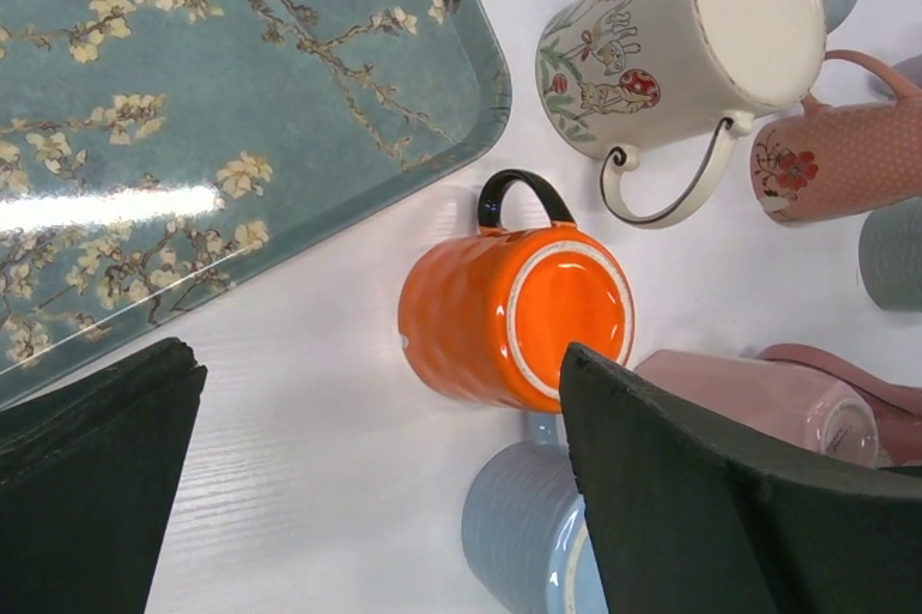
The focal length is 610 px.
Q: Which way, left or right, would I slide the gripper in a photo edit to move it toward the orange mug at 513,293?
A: Right.
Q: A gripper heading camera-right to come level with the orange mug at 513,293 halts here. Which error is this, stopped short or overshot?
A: Stopped short.
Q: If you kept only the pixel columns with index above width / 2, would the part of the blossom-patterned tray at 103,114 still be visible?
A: No.
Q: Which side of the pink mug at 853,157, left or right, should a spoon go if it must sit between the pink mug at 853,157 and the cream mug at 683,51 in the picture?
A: Left.
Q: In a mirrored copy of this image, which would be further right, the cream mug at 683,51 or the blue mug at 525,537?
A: The blue mug.
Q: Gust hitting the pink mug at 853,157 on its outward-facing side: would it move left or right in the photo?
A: Left.
